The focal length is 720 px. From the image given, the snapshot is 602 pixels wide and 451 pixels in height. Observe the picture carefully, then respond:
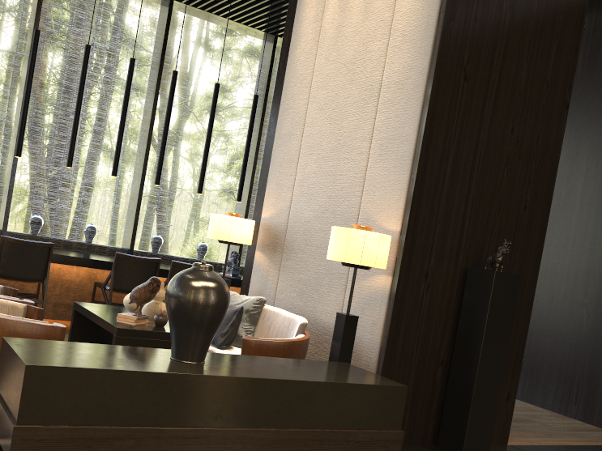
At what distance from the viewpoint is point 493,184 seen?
4.82m

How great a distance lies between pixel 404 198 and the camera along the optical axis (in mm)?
4579

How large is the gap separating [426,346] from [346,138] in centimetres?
164

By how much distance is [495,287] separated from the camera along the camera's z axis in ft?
14.7

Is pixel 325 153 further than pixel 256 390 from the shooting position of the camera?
Yes

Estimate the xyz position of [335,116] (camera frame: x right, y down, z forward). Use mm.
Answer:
(256, -815, 5449)

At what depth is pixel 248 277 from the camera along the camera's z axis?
6.22 m

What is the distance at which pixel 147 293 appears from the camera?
171 inches

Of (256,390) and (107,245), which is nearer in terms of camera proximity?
(256,390)

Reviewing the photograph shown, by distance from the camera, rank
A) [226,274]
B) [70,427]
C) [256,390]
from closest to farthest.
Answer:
[70,427] < [256,390] < [226,274]

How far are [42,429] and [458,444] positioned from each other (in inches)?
107

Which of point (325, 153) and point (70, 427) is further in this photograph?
point (325, 153)

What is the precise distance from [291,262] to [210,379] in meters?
2.53

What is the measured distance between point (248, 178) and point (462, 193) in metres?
5.51

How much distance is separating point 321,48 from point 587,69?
121 inches

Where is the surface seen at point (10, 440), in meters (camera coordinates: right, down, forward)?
(-1.13, 0.83, 2.75)

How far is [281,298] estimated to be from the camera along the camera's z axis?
5683mm

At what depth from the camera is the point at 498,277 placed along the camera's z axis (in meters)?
4.49

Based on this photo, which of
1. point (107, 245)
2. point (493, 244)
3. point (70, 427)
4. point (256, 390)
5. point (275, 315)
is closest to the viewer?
point (70, 427)

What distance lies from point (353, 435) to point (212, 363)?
80cm

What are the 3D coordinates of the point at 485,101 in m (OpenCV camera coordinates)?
(1.21, -0.80, 4.74)

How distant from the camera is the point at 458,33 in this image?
180 inches

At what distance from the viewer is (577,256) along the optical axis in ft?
22.8
